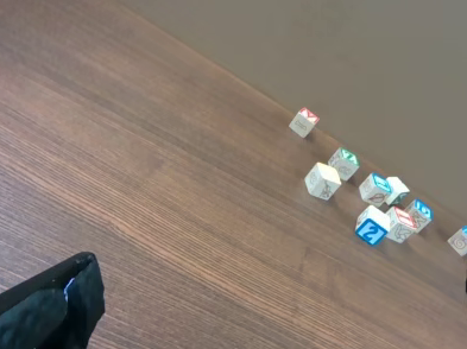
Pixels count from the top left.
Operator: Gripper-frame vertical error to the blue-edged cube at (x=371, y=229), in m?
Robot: 0.225 m down.
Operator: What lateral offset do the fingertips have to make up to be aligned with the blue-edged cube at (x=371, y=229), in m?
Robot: 0.094 m to the right.
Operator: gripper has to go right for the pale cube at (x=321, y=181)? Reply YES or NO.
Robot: YES.
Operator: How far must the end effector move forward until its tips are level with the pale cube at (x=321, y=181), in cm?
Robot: 32.3 cm.
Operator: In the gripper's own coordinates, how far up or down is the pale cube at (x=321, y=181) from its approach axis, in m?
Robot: 0.181 m down.
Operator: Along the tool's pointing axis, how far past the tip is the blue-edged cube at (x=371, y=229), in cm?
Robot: 28.8 cm.
